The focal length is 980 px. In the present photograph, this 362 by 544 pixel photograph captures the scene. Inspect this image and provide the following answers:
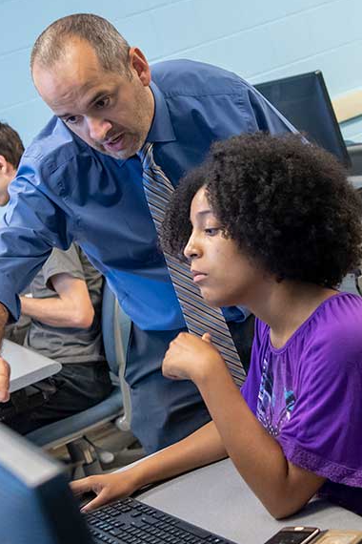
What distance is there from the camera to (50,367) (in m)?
2.80

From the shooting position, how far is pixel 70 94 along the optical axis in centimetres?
174

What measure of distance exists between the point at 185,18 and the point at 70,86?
3.10m

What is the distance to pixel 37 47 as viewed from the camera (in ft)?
6.00

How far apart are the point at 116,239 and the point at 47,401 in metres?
1.21

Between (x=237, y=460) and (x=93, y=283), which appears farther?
(x=93, y=283)

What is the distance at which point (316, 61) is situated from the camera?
16.3 feet

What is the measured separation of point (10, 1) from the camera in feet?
14.5

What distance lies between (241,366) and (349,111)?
3342 millimetres

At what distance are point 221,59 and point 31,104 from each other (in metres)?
0.98

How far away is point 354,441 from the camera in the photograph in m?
1.34

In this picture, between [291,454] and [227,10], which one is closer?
[291,454]

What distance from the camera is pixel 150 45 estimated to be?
4.64 meters

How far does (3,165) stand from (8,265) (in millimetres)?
1615

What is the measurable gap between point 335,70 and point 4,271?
135 inches

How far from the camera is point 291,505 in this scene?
1347mm

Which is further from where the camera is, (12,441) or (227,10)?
(227,10)

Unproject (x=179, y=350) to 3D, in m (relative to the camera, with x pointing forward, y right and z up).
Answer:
(1.46, 0.00, -0.12)

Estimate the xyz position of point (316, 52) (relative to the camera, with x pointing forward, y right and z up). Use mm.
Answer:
(4950, 692, 1115)

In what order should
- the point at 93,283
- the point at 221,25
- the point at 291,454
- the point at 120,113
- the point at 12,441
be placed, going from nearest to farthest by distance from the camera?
the point at 12,441, the point at 291,454, the point at 120,113, the point at 93,283, the point at 221,25

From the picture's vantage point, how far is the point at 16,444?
61cm

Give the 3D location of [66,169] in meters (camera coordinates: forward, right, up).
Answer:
(1.93, -0.23, 0.20)

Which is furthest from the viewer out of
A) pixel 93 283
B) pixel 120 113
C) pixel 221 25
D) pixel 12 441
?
pixel 221 25
